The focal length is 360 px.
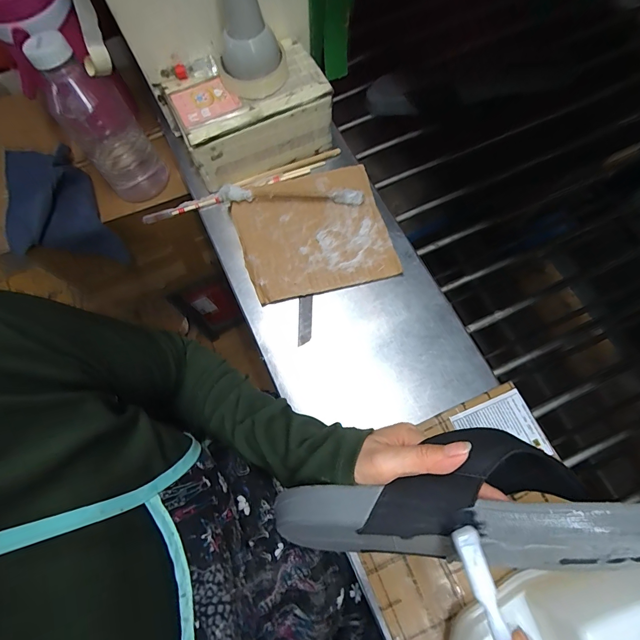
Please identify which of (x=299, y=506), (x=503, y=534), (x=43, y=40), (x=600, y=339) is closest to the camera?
(x=503, y=534)

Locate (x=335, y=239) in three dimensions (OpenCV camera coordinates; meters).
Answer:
(0.021, -0.106, 0.471)

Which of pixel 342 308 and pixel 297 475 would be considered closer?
pixel 297 475

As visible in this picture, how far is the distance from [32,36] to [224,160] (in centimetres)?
25.5

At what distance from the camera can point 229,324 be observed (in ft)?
3.94

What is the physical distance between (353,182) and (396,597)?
0.48 meters

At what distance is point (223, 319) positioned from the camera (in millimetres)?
1175

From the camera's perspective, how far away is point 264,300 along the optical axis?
44.7 centimetres

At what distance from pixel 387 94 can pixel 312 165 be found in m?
0.20

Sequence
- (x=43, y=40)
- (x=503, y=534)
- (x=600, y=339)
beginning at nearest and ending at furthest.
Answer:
(x=503, y=534), (x=43, y=40), (x=600, y=339)

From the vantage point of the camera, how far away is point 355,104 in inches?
23.78

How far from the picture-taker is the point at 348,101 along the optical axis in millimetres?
604

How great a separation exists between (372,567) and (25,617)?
305 millimetres

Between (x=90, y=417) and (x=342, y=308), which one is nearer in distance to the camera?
(x=90, y=417)

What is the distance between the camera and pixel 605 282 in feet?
2.77

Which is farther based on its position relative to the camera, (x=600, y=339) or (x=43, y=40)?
(x=600, y=339)

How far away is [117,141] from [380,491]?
0.60 meters

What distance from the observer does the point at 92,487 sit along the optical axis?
178 mm

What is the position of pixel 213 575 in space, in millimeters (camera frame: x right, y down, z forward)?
(-63, 151, 213)

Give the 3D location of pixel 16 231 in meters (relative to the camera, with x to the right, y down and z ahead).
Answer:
(-0.495, -0.145, 0.587)

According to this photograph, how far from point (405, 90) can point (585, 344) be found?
0.61 meters

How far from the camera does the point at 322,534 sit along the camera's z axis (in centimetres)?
25.5

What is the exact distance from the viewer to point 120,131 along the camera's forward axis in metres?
0.54
